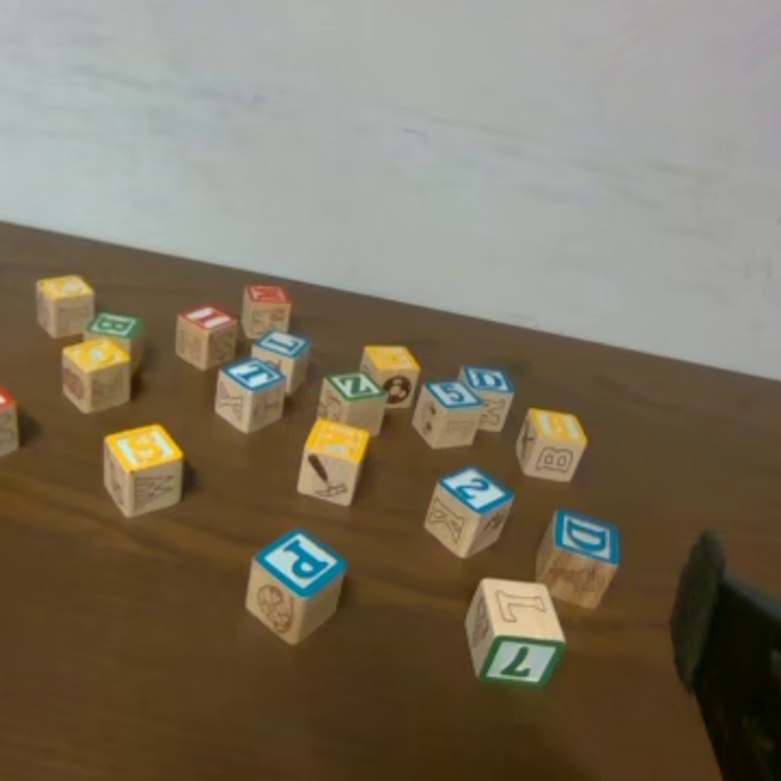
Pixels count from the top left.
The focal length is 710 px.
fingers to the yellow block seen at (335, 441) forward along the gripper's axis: 0.257 metres.
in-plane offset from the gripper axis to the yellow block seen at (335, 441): Right: 0.008 metres, down: 0.111 metres.
